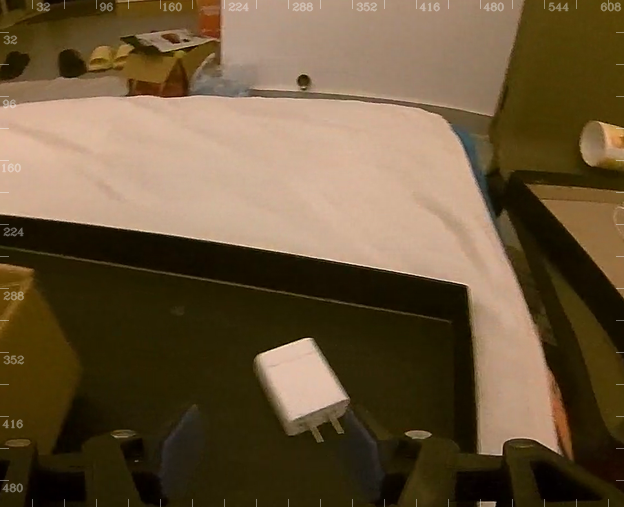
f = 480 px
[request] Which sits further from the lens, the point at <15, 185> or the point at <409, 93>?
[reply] the point at <409, 93>
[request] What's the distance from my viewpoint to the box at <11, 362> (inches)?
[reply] 7.1 inches
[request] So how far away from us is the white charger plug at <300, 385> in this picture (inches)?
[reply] 10.3 inches
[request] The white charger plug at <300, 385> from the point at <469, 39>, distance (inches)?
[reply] 58.1 inches
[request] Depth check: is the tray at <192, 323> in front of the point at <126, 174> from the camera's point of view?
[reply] yes
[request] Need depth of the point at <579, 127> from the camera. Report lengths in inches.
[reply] 23.3 inches
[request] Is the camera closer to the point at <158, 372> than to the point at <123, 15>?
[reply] yes
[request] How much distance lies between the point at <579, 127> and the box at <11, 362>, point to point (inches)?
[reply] 27.4 inches
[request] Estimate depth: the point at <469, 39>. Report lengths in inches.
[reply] 55.3 inches
